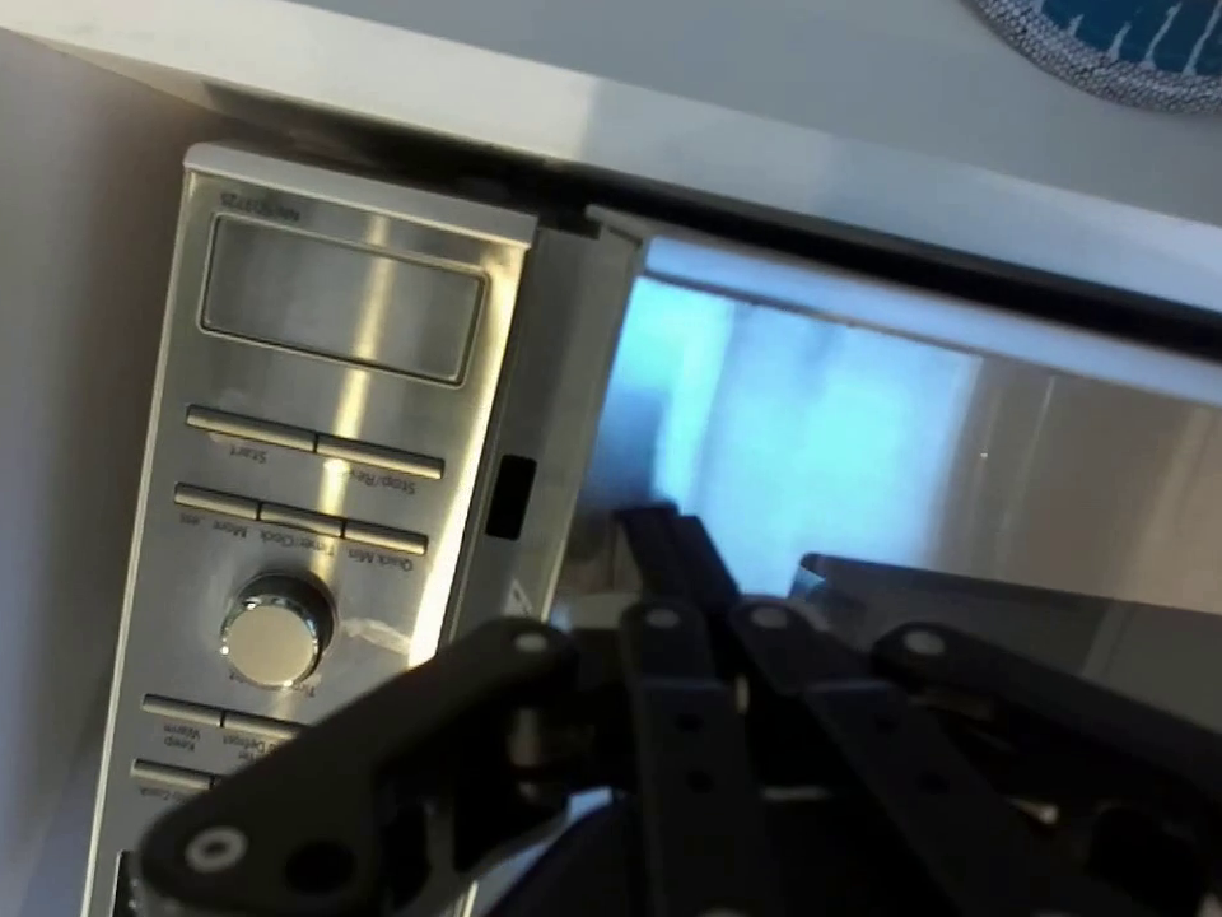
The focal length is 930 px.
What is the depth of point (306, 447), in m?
0.236
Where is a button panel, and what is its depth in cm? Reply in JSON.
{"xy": [339, 301], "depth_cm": 22.9}
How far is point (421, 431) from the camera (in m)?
0.238
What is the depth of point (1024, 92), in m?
0.570
